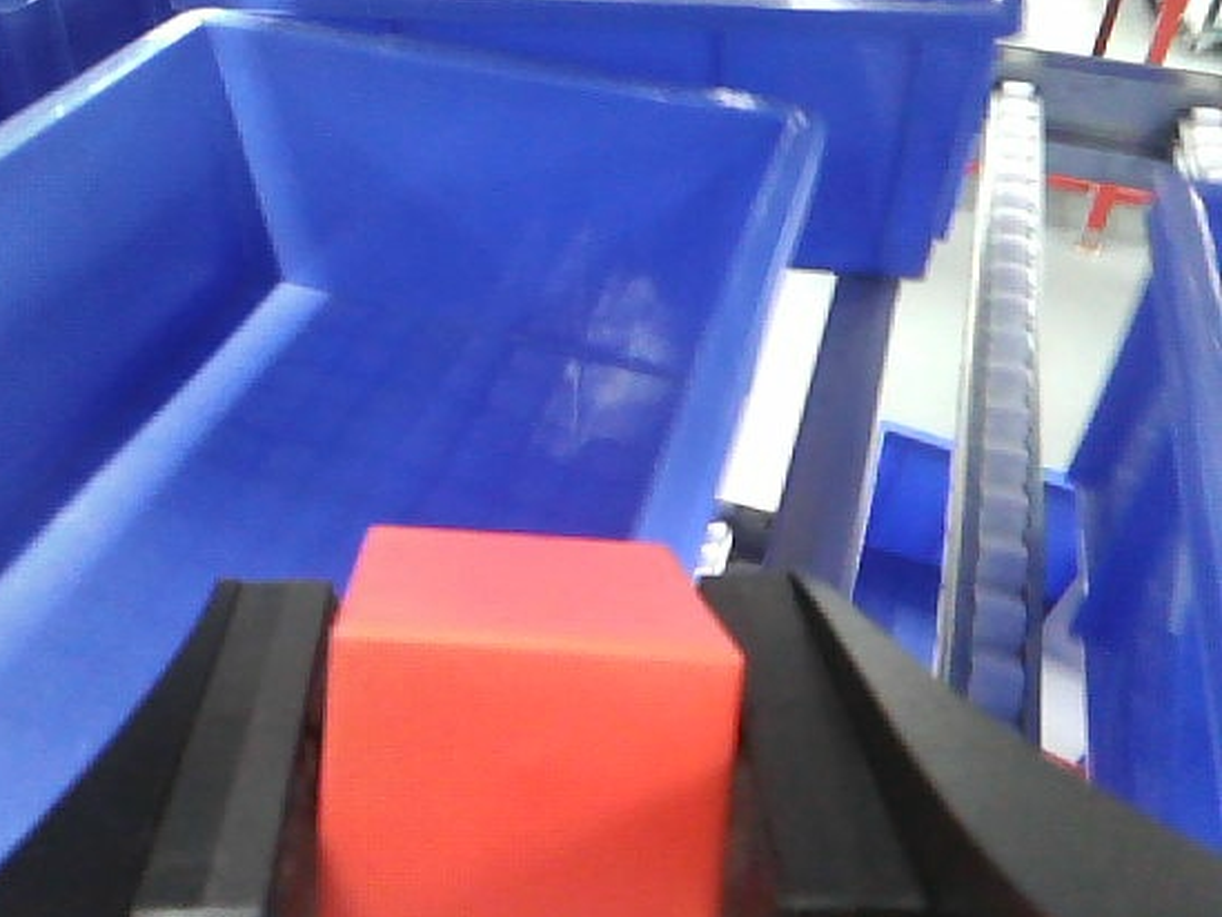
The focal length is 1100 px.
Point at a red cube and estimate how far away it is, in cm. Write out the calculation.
Location: (530, 733)
Edges: (326, 724), (737, 724)
Apparent size = 737 - 326 = 411 px
Actual size ~ 3.4 cm
Distance = focal length * actual size / apparent size = 1100 * 3.4 / 411 = 9.1 cm
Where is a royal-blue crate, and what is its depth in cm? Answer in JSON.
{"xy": [67, 524], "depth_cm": 54.5}
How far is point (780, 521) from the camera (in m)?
0.53
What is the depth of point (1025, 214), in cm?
78.2
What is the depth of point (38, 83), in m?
0.69
